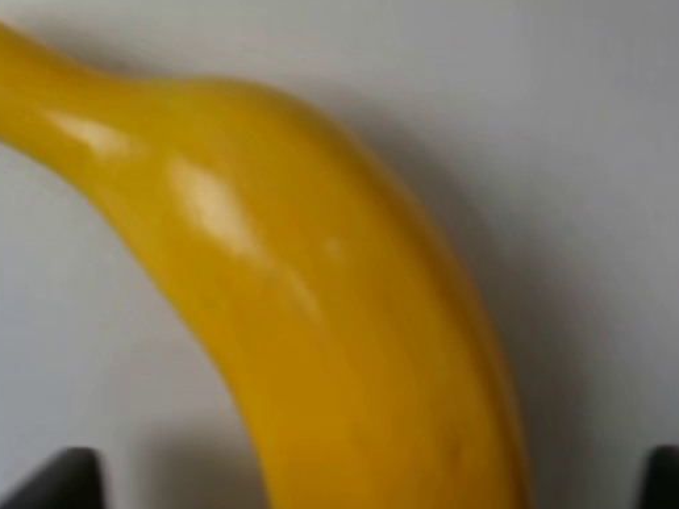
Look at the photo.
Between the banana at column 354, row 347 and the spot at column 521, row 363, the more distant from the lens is the spot at column 521, row 363.
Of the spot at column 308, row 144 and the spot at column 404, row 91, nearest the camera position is the spot at column 308, row 144.
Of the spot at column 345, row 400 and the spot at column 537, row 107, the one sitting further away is the spot at column 537, row 107.
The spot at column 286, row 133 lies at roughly 0.09 m from the camera.
